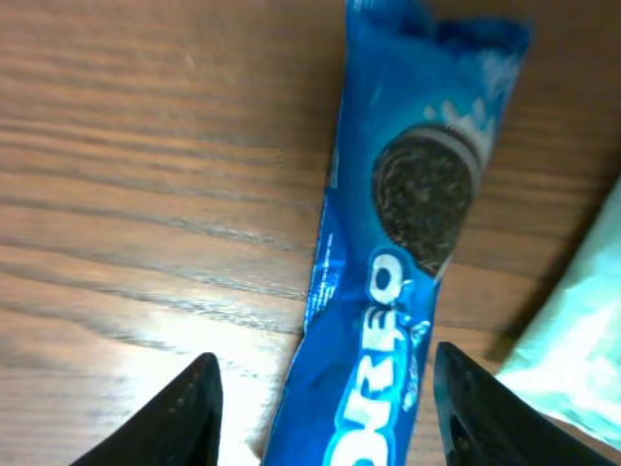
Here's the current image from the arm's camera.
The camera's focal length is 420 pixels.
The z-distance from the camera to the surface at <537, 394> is 15.2 cm.
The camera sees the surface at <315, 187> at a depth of 15.5 cm.
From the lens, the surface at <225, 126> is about 15.1 cm away.
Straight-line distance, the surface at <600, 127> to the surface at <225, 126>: 14.0 cm.
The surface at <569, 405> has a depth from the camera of 15.0 cm.
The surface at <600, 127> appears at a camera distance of 15.5 cm.
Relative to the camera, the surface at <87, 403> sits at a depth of 16.3 cm.
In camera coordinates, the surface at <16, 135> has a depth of 14.9 cm.
